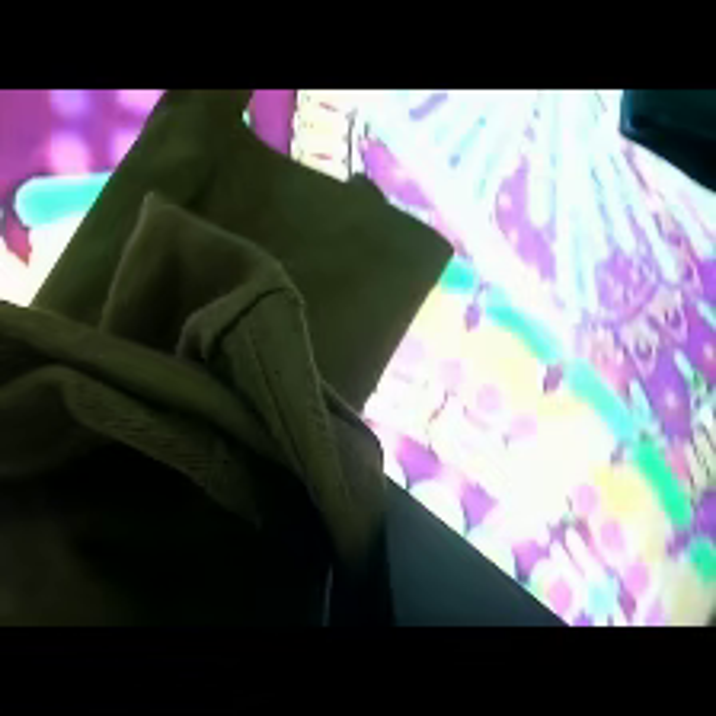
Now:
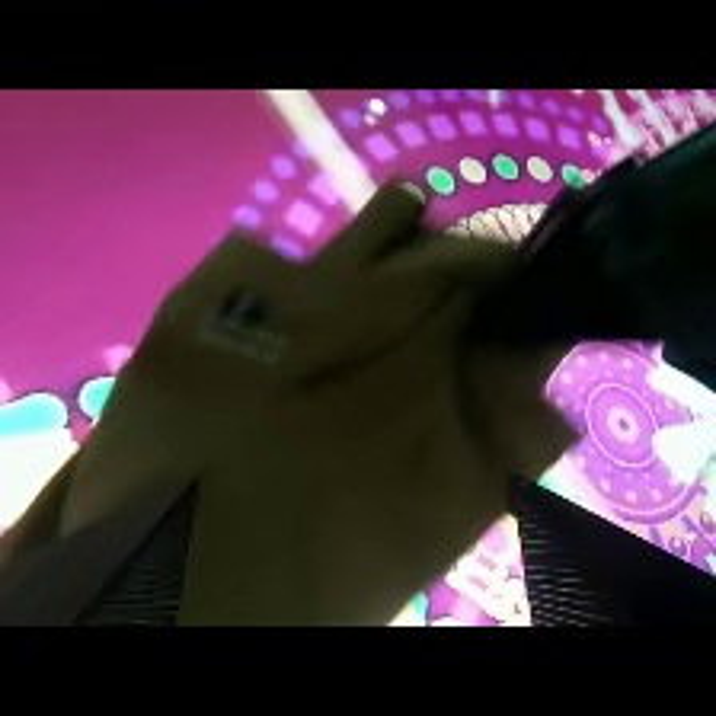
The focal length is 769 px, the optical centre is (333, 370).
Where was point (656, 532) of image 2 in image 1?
[608, 339]
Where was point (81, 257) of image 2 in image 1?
out of view
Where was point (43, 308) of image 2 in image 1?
out of view
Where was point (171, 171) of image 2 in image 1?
out of view
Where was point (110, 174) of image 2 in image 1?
out of view
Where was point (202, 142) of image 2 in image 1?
out of view
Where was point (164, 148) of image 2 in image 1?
out of view
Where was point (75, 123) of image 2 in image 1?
out of view
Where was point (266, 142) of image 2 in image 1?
out of view
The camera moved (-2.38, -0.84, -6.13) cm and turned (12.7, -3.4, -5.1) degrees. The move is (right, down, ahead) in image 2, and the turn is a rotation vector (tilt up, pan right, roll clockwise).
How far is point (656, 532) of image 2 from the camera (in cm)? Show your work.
In image 1: (608, 339)
Lens distortion: small
Without the rotation = (608, 339) rotated by (-12.7, 3.4, 5.1) degrees = (661, 540)
Disparity in y = 540 − 532 = 8 px, too small to triangulate
Estimated depth ≈ 47.1 cm
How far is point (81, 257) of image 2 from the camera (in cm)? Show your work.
In image 1: out of view, so can't triangulate
Estimated depth ≈ 40.2 cm
